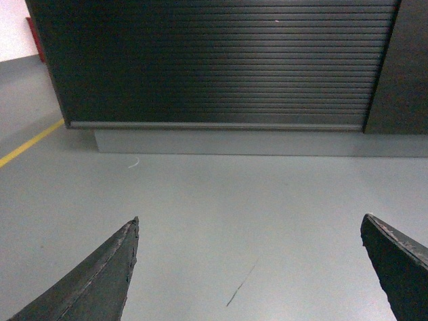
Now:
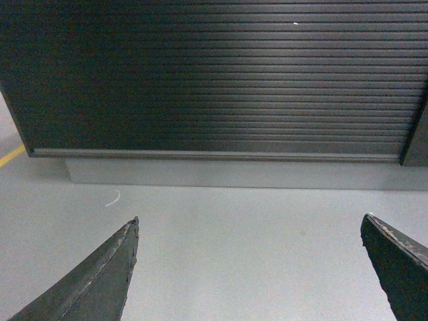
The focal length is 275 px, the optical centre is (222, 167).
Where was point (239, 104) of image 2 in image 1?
[235, 84]
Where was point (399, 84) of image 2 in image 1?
[358, 67]
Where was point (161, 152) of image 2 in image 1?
[173, 124]
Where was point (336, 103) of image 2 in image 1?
[310, 83]
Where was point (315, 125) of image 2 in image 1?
[295, 100]
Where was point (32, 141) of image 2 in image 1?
[69, 115]
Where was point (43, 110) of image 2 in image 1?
[79, 89]
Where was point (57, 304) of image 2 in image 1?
on the gripper
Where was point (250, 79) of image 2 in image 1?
[244, 63]
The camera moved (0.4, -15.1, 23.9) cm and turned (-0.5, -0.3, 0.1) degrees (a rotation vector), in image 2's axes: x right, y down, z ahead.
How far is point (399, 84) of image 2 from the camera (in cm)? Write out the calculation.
Match in image 1: (358, 67)
Lens distortion: small
Without the rotation = (358, 67) rotated by (0.5, 0.3, -0.1) degrees = (360, 64)
Disparity in x = 360 − 399 = -39 px
Pixels from centre = 360 − 222 = 138 px
Depth = (focal length × move right − pixels from centre × move ahead) / disparity = (275 × 0.4 − 138 × 23.9) / (-39) = (110 − 3298.2) / (-39) = -3188.2 / (-39) = 81.7 cm
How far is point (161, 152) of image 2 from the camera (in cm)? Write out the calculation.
Match in image 1: (173, 124)
Lens distortion: small
Without the rotation = (173, 124) rotated by (0.5, 0.3, -0.1) degrees = (174, 122)
Disparity in y = 122 − 152 = -30 px
Pixels from centre = 122 − 167 = -45 px
Depth = (focal length × move down − pixels from centre × move ahead) / disparity = (275 × (-15.1) − (-45) × 23.9) / (-30) = (-4152.5 − (-1075.5)) / (-30) = -3077 / (-30) = 102.6 cm
